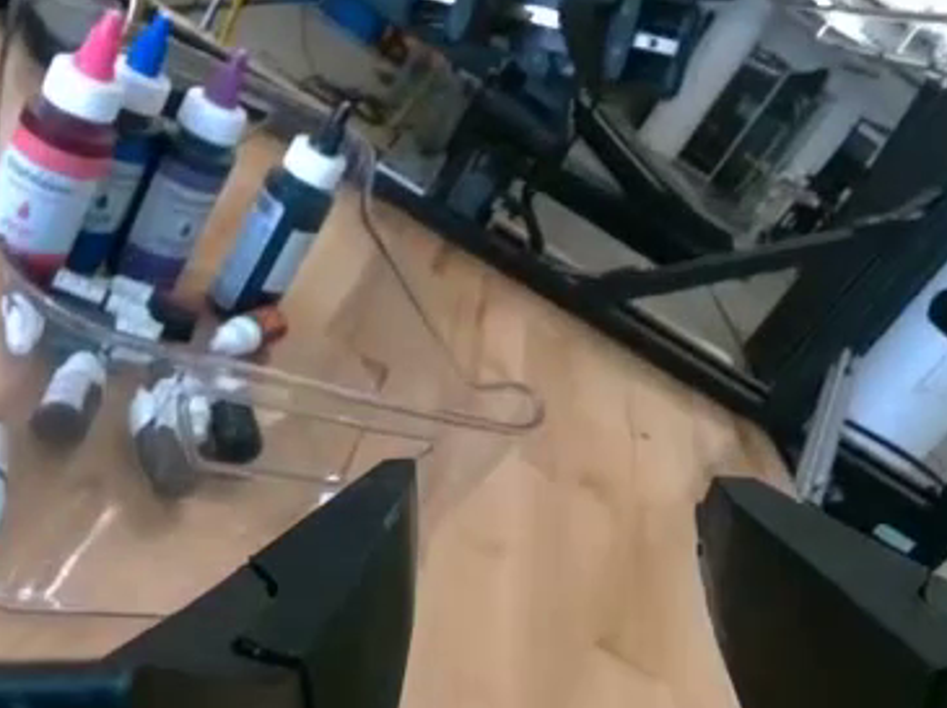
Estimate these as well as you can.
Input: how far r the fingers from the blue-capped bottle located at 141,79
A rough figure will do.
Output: about 32 centimeters
